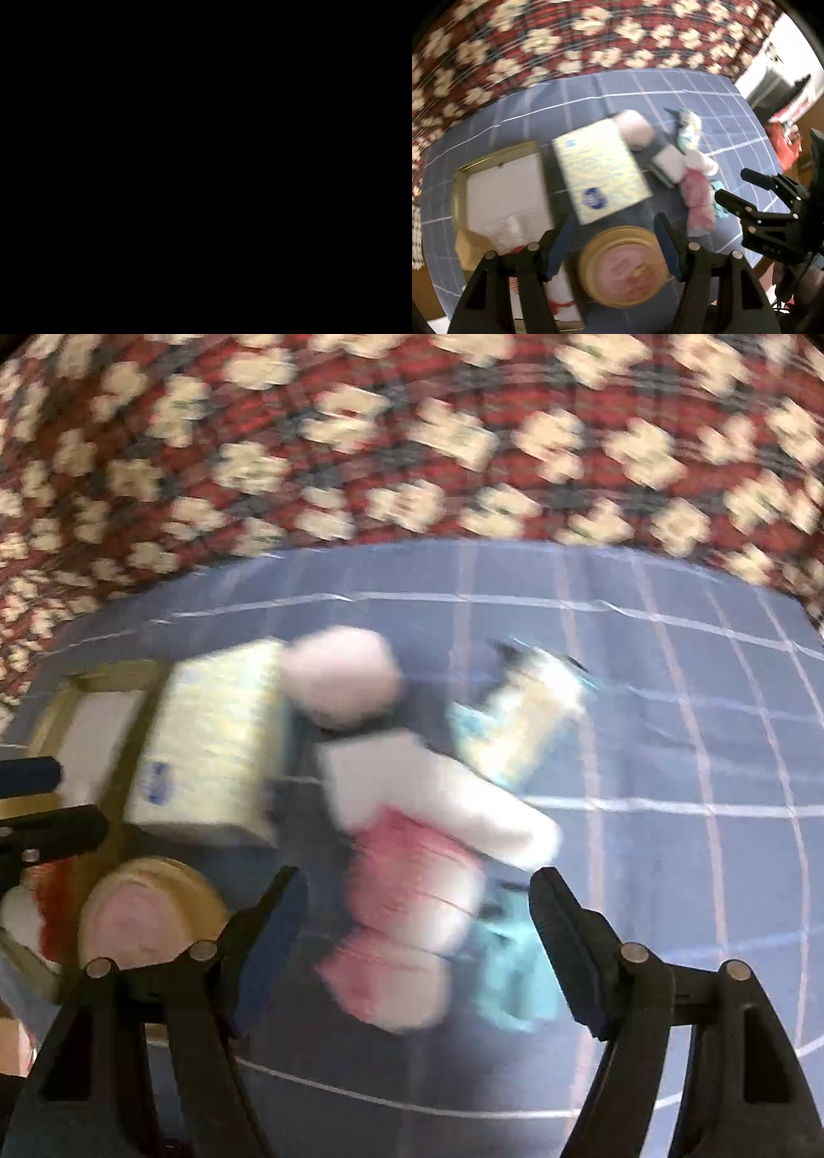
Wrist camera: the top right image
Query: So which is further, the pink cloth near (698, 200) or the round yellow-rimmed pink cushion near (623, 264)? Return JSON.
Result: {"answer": "pink cloth"}
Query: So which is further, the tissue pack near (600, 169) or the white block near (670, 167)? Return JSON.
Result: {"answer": "white block"}
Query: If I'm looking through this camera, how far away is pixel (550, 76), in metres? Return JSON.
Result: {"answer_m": 0.312}
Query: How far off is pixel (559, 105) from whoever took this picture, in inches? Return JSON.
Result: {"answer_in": 11.7}
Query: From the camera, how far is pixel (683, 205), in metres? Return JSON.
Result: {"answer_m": 0.245}
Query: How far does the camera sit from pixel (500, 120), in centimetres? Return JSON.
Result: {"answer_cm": 27.6}
